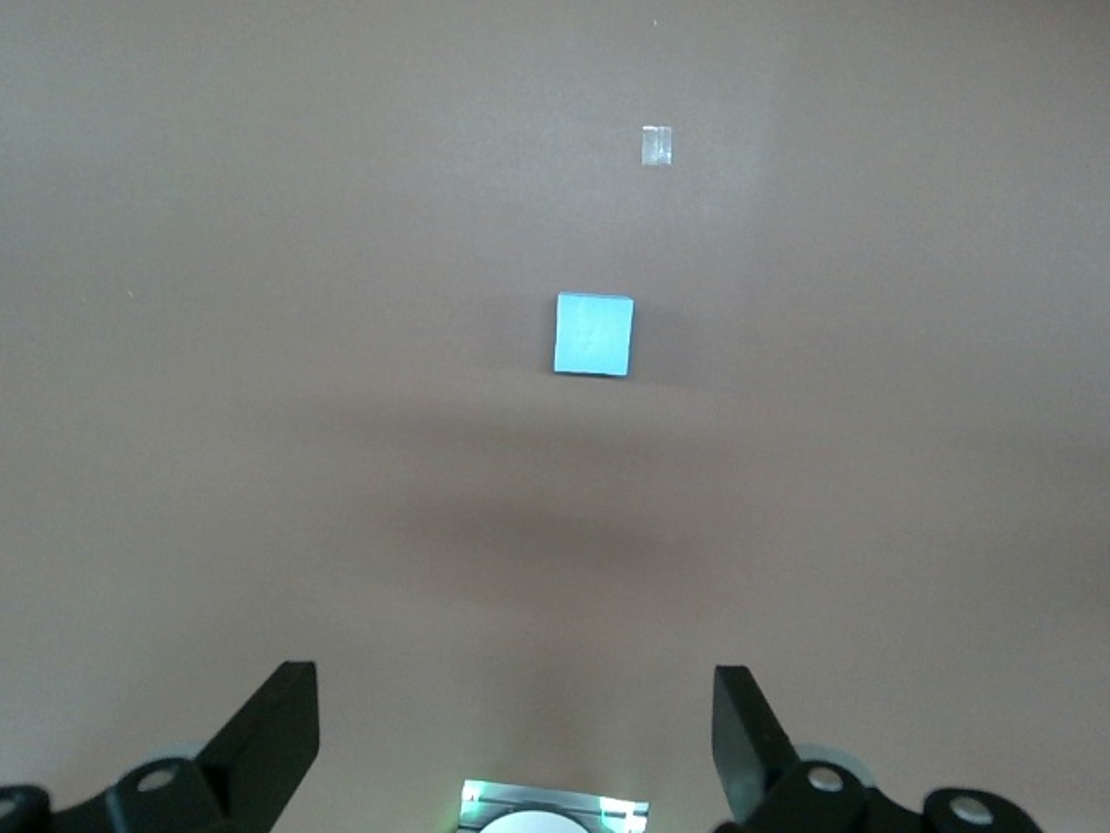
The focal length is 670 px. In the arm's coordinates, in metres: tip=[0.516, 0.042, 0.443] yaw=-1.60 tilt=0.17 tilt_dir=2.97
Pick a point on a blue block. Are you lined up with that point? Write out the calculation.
Blue block: at (595, 334)
Spot straight below the gripper: (560, 367)
Error right in the image ≈ 0.031 m
Error up in the image ≈ 0.037 m
Image right, in the arm's axes = (cos(yaw), sin(yaw)) = (cos(-1.60), sin(-1.60)) = (-0.029, -1.000)
Image up, in the arm's axes = (-sin(yaw), cos(yaw)) = (1.000, -0.029)
Move = error right × image right + error up × image up = 0.031 × (-0.029, -1.000) + 0.037 × (1.000, -0.029) = (0.036, -0.032) m
New position = tip + move = (0.516, 0.042) + (0.036, -0.032) = (0.552, 0.010) m
Length of the move = √(0.036² + (-0.032)²) = 0.048 m
Lined up (within 0.02 m)? 0.048 ≥ 0.02, so no
